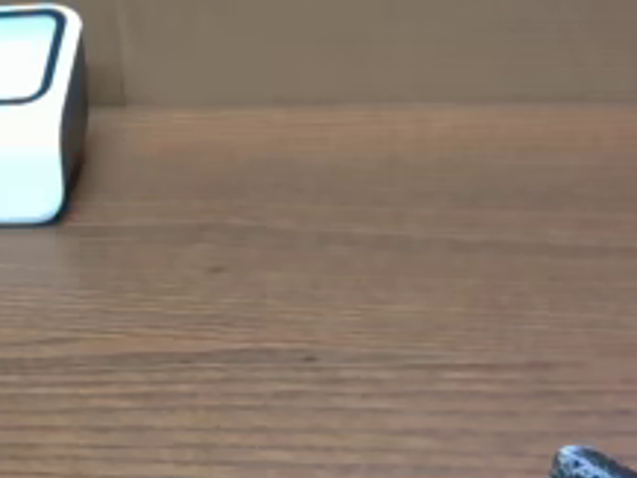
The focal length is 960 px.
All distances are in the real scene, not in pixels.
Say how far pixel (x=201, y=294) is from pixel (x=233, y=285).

16 mm.

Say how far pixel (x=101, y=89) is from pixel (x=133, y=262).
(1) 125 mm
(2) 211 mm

2

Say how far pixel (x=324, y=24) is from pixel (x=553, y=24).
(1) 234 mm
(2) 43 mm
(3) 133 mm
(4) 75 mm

3

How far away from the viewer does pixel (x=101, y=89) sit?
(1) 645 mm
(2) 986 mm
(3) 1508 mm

1

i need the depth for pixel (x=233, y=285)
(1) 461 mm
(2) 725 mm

1

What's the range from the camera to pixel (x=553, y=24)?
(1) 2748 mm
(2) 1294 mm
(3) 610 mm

3

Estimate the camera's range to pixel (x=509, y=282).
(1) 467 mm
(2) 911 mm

1

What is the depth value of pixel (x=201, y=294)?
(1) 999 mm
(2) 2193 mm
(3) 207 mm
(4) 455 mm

4

